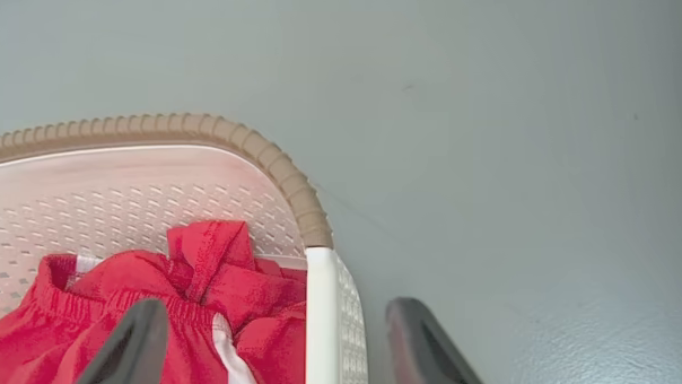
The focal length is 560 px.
1. Please compare the surface at (417,191) and the surface at (618,333) and say which is nearer to the camera.
surface at (618,333)
2. The basket seen at (76,136) vs the surface at (288,253): is the first one farther from the camera? Return a boolean.
False
3. Which object has the greater depth, the surface at (293,311) or the surface at (340,182)?
surface at (340,182)
